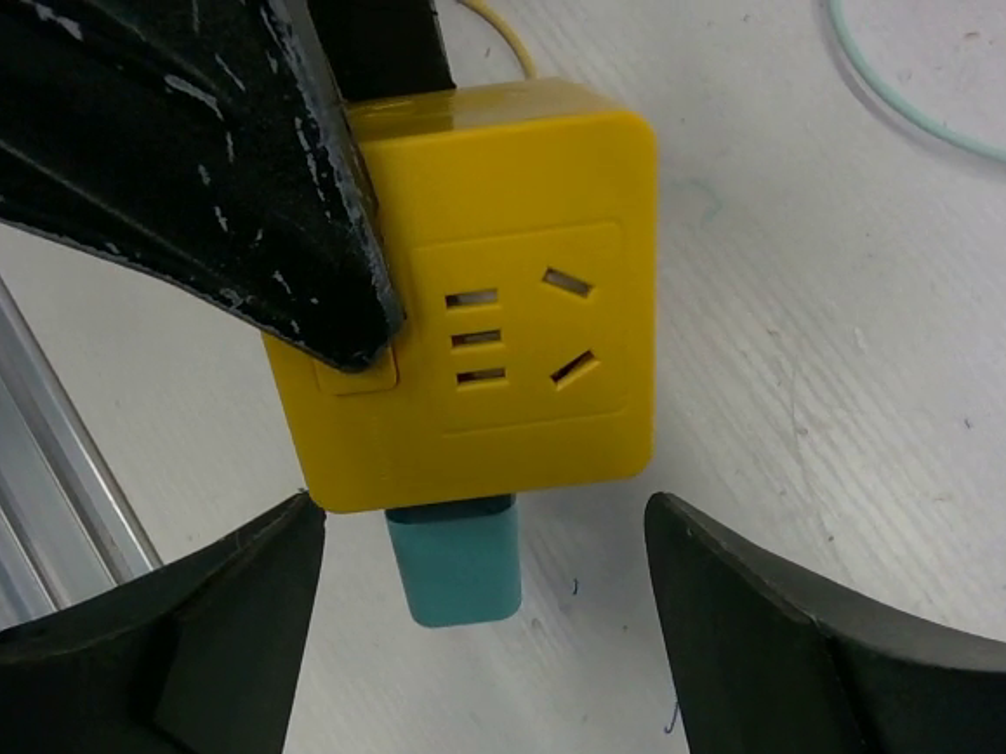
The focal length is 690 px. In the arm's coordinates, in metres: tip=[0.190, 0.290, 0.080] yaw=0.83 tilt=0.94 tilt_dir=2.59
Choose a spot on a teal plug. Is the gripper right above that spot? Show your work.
Teal plug: at (457, 556)
Spot straight below the gripper: (483, 510)
Gap right in the picture ~ -0.002 m
Gap up in the picture ~ -0.008 m
Picture right, in the arm's axes = (cos(yaw), sin(yaw)) = (cos(0.83), sin(0.83)) = (0.675, 0.738)
Picture up, in the arm's axes = (-sin(yaw), cos(yaw)) = (-0.738, 0.675)
Move = gap right * picture right + gap up * picture up = -0.002 * (0.675, 0.738) + (-0.008) * (-0.738, 0.675) = (0.005, -0.007) m
New position = tip + move = (0.190, 0.290) + (0.005, -0.007) = (0.195, 0.283) m
Distance to move = sqrt(0.005**2 + (-0.007)**2) = 0.009 m
Lined up (within 0.02 m)? 0.009 < 0.02, so yes
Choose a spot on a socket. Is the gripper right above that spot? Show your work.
Socket: at (476, 365)
Spot straight below the gripper: (483, 510)
Gap right in the picture ~ 0.010 m
Gap up in the picture ~ 0.026 m
Picture right, in the arm's axes = (cos(yaw), sin(yaw)) = (cos(0.83), sin(0.83)) = (0.675, 0.738)
Picture up, in the arm's axes = (-sin(yaw), cos(yaw)) = (-0.738, 0.675)
Move = gap right * picture right + gap up * picture up = 0.010 * (0.675, 0.738) + 0.026 * (-0.738, 0.675) = (-0.012, 0.025) m
New position = tip + move = (0.190, 0.290) + (-0.012, 0.025) = (0.178, 0.315) m
Distance to move = sqrt((-0.012)**2 + 0.025**2) = 0.028 m
Lined up (within 0.02 m)? 0.028 >= 0.02, so no
